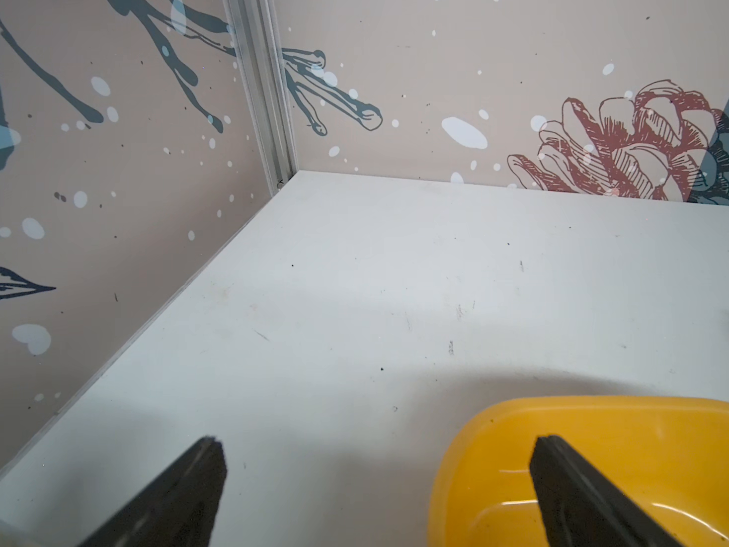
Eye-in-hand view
(1) Is the spot at (650, 21) in excess of 30 in from the lens? Reply YES or NO.
Solution: NO
(2) Need depth of the spot at (74, 441) from the camera. Measure in inches. Number only.
Solution: 8.5
(3) Measure the straight-line distance from the spot at (437, 340) to the spot at (74, 441). Measure in inches. Number only.
Solution: 9.4
(4) Please give distance of the spot at (718, 507) from the spot at (417, 84). Measure in inches. Number only.
Solution: 17.2
